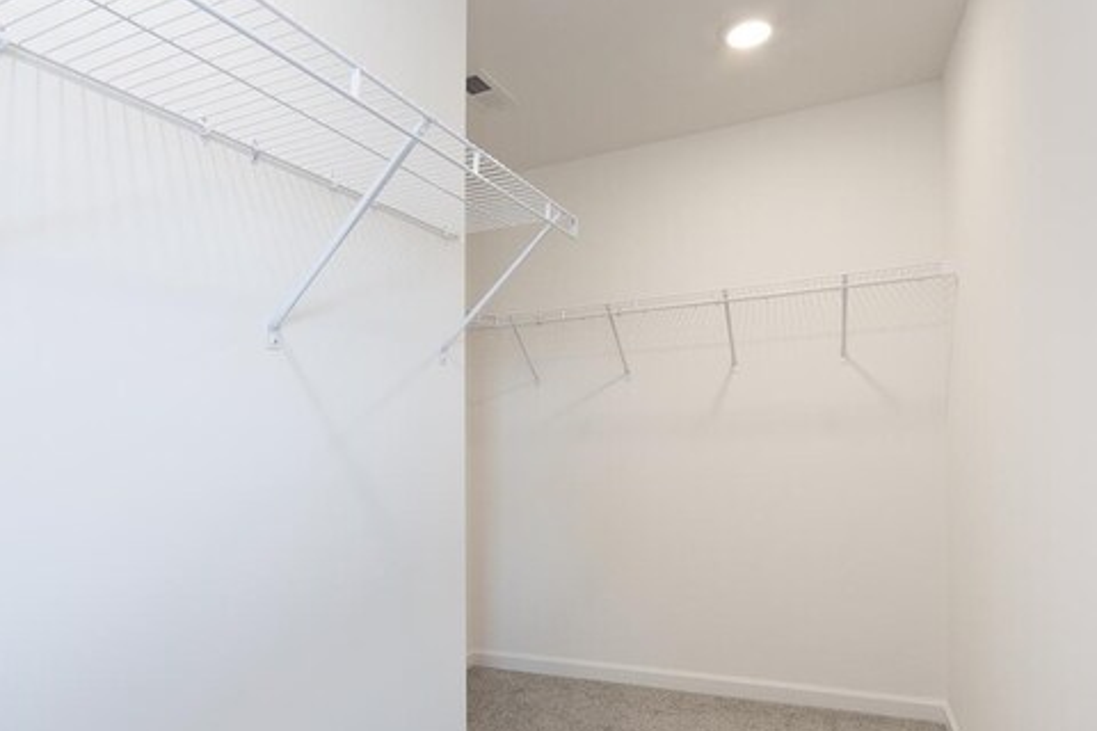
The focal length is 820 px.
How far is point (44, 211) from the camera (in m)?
1.082
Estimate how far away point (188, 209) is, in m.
1.226
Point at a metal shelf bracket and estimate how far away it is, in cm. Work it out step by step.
Pixel: (497, 291)
Endpoints: (446, 359), (551, 220)
Size in pixels = √((551 - 446)² + (359 - 220)²) = 174 px
Real size ≈ 36.4 cm
Distance = focal length · real size / size in pixels = 820 · 36.4 / 174 = 171.5 cm
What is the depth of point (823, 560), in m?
2.687
